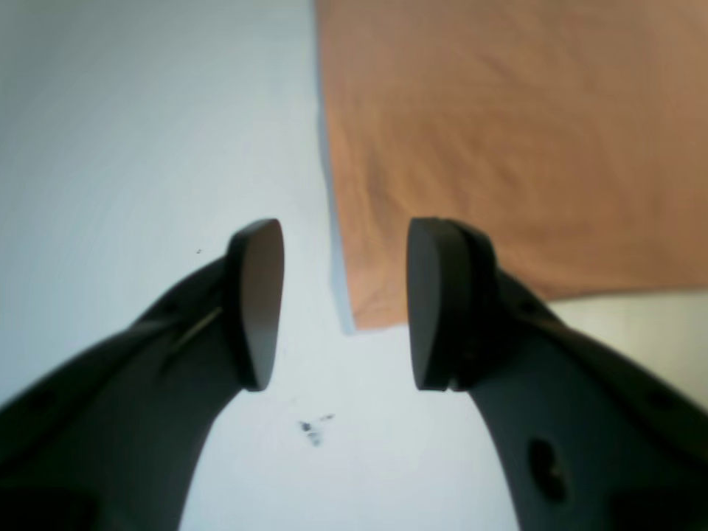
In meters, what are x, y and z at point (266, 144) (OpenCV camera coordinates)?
(-0.058, -0.080, 0.269)

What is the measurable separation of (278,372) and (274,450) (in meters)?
0.038

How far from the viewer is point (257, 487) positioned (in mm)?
190

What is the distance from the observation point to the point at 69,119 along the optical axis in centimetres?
27.1

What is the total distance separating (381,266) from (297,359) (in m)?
0.072

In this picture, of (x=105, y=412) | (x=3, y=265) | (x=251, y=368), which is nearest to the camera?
(x=105, y=412)

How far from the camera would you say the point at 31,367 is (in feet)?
0.677

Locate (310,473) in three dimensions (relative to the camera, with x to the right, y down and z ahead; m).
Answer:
(-0.021, 0.101, 0.194)

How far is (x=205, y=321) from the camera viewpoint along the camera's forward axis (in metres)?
0.082

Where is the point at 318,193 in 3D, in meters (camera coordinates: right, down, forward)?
(-0.022, -0.046, 0.256)

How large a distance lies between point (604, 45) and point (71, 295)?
1.369 ft

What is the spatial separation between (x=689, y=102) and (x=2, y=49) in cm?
51.5

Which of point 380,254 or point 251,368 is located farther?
point 380,254

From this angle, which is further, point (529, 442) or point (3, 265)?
point (3, 265)

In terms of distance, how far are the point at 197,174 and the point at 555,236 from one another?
232 mm

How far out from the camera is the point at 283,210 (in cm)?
25.0

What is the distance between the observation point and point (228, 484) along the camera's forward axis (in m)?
0.189

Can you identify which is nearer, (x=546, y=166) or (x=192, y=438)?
(x=192, y=438)

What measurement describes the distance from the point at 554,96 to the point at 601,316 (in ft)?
0.549

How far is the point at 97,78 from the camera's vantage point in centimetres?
28.5

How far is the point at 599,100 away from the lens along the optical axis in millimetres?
297

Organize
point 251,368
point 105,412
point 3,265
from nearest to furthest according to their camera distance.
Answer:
point 105,412
point 251,368
point 3,265

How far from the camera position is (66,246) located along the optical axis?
23.4 centimetres
